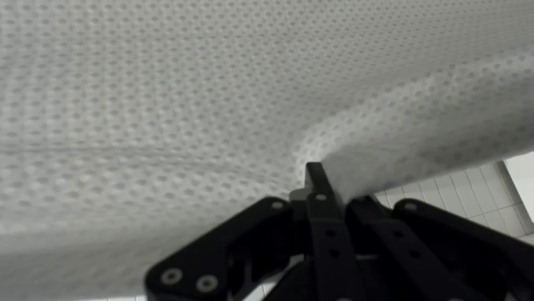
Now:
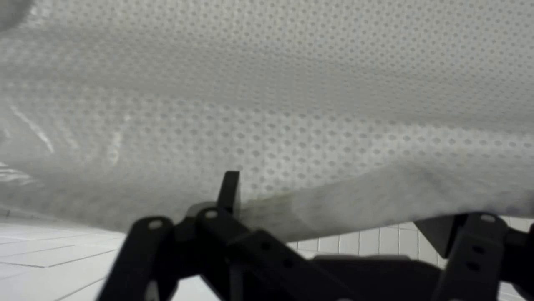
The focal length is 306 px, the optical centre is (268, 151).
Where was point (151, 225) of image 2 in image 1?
on the gripper
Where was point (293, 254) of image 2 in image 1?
on the gripper
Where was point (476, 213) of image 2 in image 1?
on the gripper
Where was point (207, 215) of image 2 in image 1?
on the gripper
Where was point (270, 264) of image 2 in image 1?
on the gripper
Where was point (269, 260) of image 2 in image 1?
on the gripper
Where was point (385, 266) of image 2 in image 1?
on the gripper
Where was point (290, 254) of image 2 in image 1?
on the gripper
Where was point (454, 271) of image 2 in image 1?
on the gripper
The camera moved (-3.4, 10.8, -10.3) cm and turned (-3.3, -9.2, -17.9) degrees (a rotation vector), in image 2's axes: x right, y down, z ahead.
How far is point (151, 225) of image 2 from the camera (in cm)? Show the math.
In image 1: it moves with the camera, so can't triangulate
Depth ≈ 10.3 cm
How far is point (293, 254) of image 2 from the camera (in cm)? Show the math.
In image 1: it moves with the camera, so can't triangulate
Depth ≈ 8.6 cm
